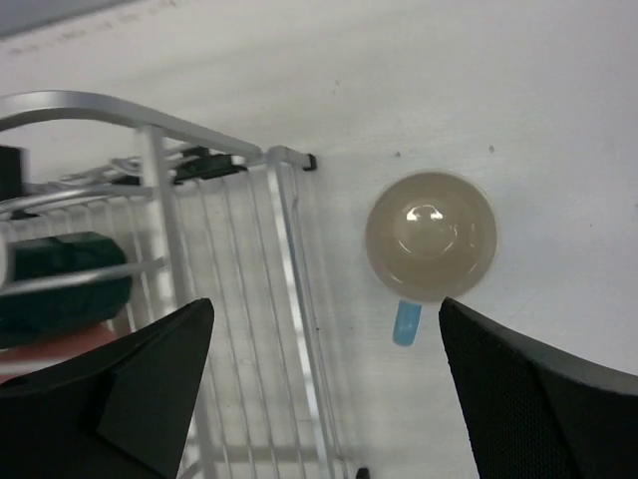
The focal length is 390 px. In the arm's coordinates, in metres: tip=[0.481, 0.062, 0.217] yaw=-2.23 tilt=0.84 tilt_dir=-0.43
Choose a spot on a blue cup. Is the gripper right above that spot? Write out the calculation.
Blue cup: at (431, 236)
Going straight down, the gripper lands at: (381, 251)
Offset right in the picture ~ 0.041 m
Offset up in the picture ~ 0.018 m
Picture right, in the arm's axes = (cos(yaw), sin(yaw)) = (cos(-2.23), sin(-2.23)) = (-0.612, -0.790)
Picture up, in the arm's axes = (-sin(yaw), cos(yaw)) = (0.790, -0.612)
Move = offset right * picture right + offset up * picture up = 0.041 * (-0.612, -0.790) + 0.018 * (0.790, -0.612) = (-0.011, -0.043) m
Goal = tip + move = (0.481, 0.062) + (-0.011, -0.043) = (0.470, 0.019) m
Length of the move = sqrt((-0.011)**2 + (-0.043)**2) = 0.044 m
Lined up (within 0.02 m)? 0.044 >= 0.02, so no
